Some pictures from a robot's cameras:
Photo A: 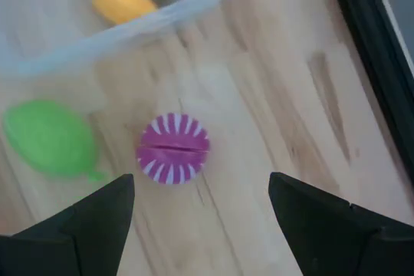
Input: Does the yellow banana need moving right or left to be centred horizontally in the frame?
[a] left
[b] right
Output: b
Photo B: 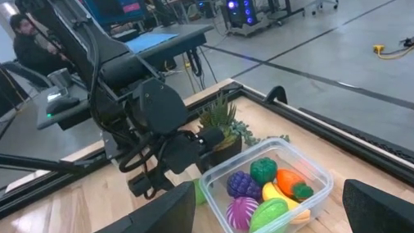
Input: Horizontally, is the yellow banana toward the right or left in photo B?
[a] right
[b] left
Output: a
